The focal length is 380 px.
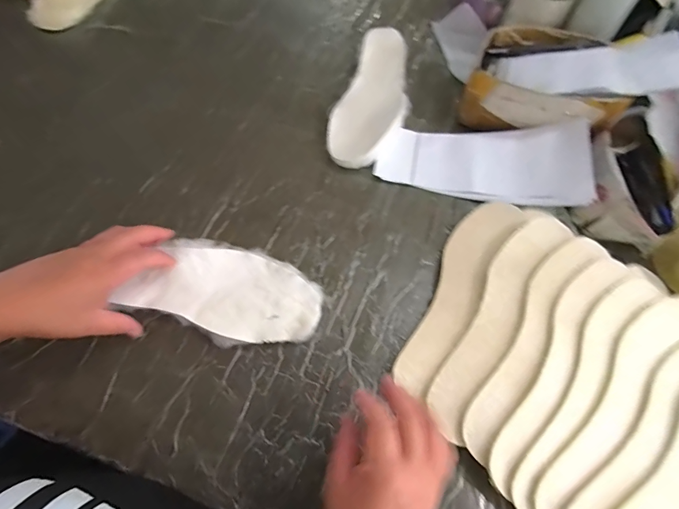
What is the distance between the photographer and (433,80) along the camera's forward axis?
601mm

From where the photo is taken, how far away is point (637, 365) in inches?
14.45

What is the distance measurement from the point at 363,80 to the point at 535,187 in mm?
283

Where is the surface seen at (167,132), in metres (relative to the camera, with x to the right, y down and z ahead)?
(-0.244, -0.174, 0.536)

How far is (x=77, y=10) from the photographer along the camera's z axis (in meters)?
0.614

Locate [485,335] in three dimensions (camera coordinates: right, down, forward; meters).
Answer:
(0.150, 0.083, 0.388)

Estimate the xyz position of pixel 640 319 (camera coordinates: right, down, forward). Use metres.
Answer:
(0.309, 0.067, 0.387)

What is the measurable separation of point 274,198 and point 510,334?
0.318 meters

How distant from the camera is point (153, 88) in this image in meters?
0.573

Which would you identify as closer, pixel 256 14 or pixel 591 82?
pixel 591 82

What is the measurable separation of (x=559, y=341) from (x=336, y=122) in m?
0.384

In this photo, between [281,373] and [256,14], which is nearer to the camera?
[281,373]

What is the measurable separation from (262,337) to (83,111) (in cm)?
44.3

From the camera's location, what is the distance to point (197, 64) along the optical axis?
0.591 meters

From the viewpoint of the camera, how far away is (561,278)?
1.333ft

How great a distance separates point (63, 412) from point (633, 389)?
540 mm

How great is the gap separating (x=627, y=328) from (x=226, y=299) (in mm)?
415

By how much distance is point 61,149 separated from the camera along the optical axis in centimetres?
51.3

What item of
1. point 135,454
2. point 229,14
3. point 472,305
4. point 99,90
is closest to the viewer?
point 135,454

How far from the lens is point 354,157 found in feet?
1.638

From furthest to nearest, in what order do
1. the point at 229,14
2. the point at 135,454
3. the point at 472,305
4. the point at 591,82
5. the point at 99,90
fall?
the point at 229,14
the point at 99,90
the point at 591,82
the point at 472,305
the point at 135,454

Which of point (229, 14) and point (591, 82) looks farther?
point (229, 14)

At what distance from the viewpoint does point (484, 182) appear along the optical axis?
49.2 cm
